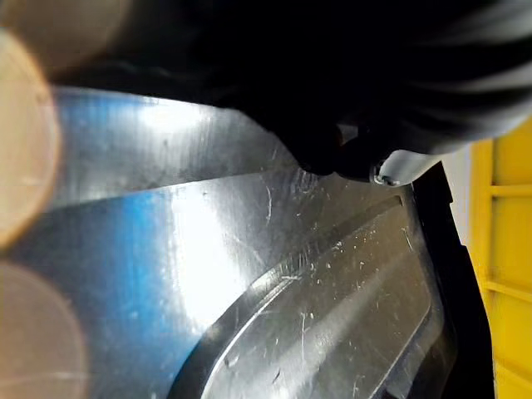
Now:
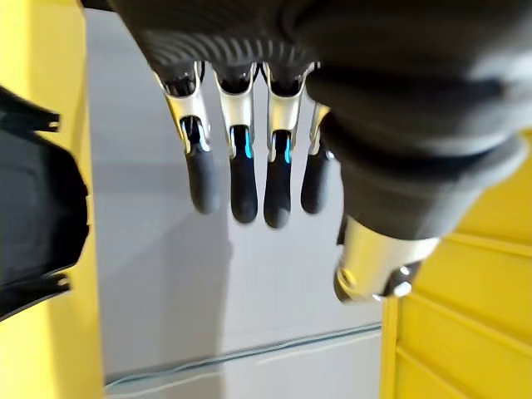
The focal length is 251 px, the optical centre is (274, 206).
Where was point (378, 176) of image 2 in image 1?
on the gripper
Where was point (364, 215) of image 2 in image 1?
on the gripper
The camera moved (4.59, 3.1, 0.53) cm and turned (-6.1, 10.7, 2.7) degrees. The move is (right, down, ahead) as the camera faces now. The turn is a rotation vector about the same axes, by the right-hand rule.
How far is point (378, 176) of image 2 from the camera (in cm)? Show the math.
In image 1: it moves with the camera, so can't triangulate
Depth ≈ 6.0 cm
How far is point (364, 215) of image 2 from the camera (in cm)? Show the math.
In image 1: it moves with the camera, so can't triangulate
Depth ≈ 7.2 cm
